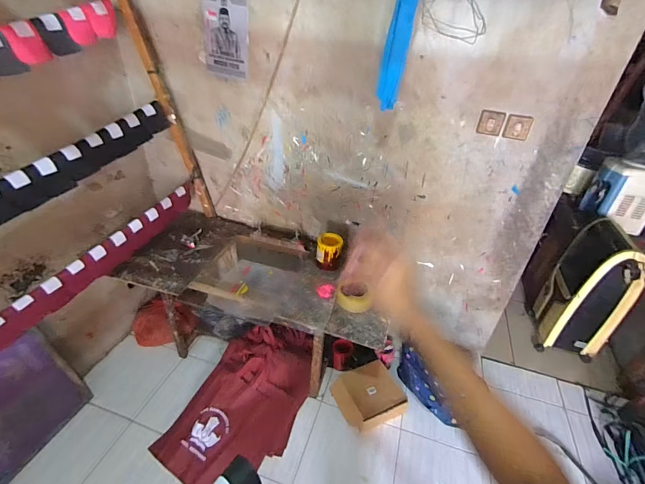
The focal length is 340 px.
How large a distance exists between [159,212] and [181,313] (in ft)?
2.08

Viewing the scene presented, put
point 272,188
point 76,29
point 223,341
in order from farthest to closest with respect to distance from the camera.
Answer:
1. point 223,341
2. point 272,188
3. point 76,29

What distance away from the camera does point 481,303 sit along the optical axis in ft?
5.27

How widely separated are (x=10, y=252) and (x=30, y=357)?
0.42 metres

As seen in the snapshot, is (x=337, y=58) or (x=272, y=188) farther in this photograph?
(x=272, y=188)

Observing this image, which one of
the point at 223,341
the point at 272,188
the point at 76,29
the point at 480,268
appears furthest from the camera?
the point at 223,341

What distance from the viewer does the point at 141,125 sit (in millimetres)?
1446

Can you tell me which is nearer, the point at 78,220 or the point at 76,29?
the point at 76,29

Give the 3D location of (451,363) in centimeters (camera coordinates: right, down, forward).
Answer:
(67.8, 63.7, 176.8)

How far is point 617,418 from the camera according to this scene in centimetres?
156.6

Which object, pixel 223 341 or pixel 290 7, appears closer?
pixel 290 7

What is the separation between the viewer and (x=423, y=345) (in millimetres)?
1790

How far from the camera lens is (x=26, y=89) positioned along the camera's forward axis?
1.22m

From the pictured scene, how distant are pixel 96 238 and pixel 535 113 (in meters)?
2.00

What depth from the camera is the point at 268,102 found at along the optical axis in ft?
4.79

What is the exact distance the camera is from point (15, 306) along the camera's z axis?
1.07 metres

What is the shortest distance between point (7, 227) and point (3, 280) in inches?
8.08

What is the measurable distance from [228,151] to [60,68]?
695 mm

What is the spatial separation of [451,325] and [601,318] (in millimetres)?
834

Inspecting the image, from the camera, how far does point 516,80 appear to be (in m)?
1.14

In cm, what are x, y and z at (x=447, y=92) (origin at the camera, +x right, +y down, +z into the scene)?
(45.3, -54.1, 121.9)

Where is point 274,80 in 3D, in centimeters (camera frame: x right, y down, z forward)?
(-20.1, -67.4, 140.5)

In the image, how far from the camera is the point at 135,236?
57.36 inches
